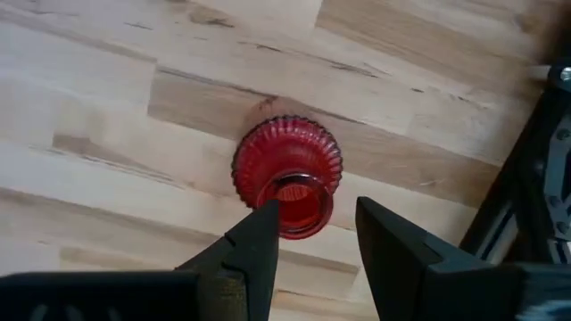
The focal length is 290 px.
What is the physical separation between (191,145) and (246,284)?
18.9cm

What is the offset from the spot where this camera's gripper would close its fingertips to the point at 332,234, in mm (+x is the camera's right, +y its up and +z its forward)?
(28, -50, 161)

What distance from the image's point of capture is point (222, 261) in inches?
2.41

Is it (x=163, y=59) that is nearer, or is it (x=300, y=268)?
(x=163, y=59)

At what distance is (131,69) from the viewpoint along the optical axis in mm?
209

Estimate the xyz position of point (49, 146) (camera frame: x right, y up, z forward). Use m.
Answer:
(-0.187, 0.011, 0.221)

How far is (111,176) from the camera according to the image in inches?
9.17

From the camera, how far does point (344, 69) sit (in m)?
0.223

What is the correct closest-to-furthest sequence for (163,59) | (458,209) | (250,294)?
(250,294)
(163,59)
(458,209)

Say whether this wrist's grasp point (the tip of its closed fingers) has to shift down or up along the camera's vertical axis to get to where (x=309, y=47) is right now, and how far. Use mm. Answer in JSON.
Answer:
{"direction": "up", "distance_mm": 103}

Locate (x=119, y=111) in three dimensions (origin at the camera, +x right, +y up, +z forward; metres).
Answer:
(-0.130, 0.037, 0.217)

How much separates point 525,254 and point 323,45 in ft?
0.754

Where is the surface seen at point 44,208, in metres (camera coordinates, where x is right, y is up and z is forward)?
(-0.204, -0.039, 0.236)

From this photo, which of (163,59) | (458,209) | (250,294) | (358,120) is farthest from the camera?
(458,209)

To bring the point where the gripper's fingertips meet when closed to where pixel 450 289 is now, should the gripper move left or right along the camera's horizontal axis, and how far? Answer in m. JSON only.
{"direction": "right", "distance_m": 0.018}

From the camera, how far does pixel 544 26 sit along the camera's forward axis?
225mm

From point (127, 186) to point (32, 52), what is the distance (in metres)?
0.113

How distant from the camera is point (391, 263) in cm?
7.5

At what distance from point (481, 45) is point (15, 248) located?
1.380 feet

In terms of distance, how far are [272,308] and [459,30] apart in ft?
0.985

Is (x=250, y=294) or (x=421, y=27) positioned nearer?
(x=250, y=294)

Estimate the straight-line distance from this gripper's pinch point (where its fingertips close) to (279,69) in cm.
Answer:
14.1

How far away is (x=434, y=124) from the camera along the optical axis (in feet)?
0.799

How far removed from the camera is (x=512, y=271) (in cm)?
3.9

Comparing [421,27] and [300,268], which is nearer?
[421,27]

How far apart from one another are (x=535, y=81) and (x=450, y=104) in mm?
75

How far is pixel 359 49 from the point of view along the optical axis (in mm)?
219
